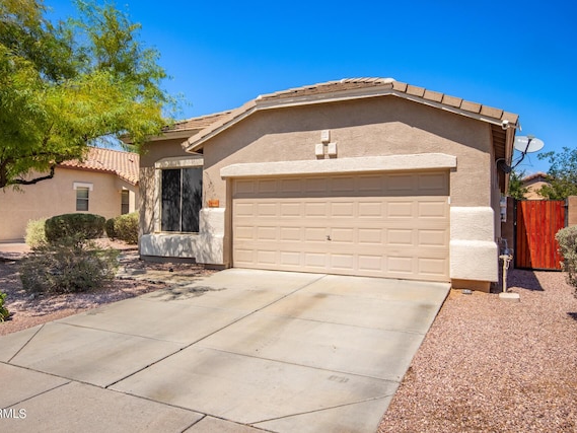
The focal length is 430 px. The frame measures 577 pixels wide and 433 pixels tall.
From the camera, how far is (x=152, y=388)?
13.7ft

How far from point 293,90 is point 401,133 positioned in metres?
2.92

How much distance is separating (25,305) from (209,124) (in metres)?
7.18

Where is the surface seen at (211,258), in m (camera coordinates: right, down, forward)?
(-2.02, 1.09, 11.15)

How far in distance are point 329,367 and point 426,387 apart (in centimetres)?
104

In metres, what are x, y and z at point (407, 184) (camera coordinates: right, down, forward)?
(2.58, -0.71, 9.36)

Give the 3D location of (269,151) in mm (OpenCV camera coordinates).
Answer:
(-481, -1615, 10617)

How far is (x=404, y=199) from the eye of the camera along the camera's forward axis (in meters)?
9.36

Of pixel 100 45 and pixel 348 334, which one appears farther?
pixel 100 45

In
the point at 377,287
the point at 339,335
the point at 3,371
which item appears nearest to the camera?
the point at 3,371

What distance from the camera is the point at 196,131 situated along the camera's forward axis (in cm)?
1233

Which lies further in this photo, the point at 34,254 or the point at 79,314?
the point at 34,254

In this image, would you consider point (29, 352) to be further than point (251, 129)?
No

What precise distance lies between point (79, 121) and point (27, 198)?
523 inches

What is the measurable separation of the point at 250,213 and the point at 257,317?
4706 millimetres

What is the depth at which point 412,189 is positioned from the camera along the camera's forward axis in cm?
931

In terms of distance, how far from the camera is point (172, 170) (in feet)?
41.9

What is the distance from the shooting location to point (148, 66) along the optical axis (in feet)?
46.3

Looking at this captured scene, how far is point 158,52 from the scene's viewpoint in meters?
14.3

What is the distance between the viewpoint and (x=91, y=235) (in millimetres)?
16411

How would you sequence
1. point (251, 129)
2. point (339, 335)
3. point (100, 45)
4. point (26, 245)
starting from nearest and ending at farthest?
point (339, 335) → point (251, 129) → point (100, 45) → point (26, 245)

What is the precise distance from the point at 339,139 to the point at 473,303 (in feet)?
14.8

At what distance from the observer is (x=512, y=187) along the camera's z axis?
93.7ft
